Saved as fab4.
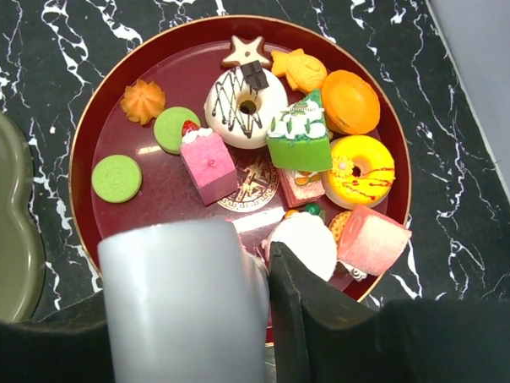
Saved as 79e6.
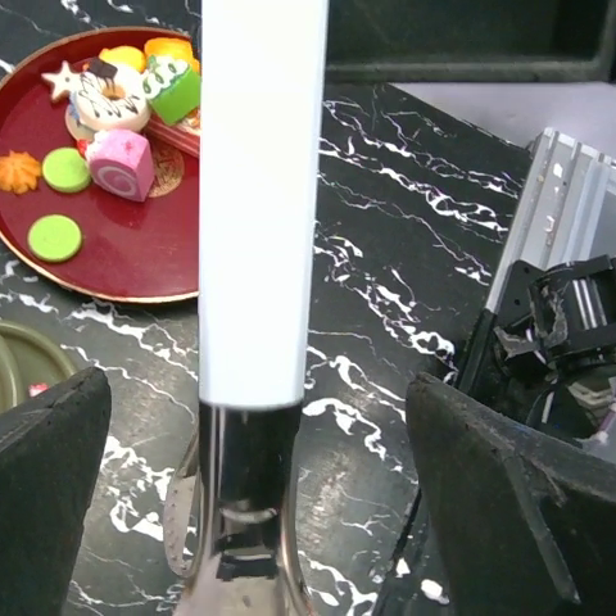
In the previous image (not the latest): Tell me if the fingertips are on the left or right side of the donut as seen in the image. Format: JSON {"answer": "left"}
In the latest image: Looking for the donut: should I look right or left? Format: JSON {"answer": "left"}
